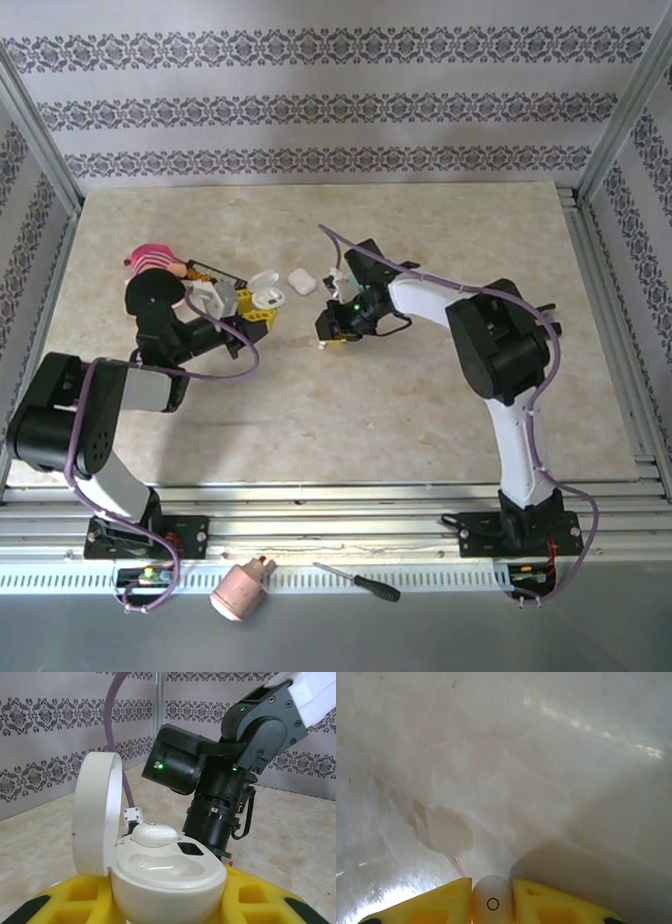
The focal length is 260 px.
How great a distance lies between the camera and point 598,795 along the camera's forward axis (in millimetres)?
72

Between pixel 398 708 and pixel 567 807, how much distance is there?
90mm

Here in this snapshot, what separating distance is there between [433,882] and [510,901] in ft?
0.182

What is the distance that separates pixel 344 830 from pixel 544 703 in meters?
0.172

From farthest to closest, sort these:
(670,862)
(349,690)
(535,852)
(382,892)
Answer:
(382,892), (349,690), (535,852), (670,862)

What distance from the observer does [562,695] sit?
73mm

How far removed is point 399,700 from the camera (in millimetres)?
115

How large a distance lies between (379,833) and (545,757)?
4.62 inches

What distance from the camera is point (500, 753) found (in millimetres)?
88

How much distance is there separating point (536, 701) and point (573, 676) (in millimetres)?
12

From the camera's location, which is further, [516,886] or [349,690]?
[349,690]

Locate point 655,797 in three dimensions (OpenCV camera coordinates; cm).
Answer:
(3.7, 0.0, 6.5)

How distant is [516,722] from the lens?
0.083 meters

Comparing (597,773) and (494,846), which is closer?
(597,773)

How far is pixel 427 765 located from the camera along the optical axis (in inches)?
4.41

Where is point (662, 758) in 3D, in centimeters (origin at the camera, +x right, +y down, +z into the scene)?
(3.7, -0.9, 6.2)

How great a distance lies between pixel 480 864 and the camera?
0.105 m

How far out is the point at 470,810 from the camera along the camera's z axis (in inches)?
4.01

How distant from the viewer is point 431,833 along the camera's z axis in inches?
4.72

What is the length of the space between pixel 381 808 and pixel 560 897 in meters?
0.111

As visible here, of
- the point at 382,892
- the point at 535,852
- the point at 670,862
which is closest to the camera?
the point at 670,862

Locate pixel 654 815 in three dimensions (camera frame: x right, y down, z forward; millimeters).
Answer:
(37, 4, 66)

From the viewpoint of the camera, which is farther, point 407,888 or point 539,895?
point 407,888
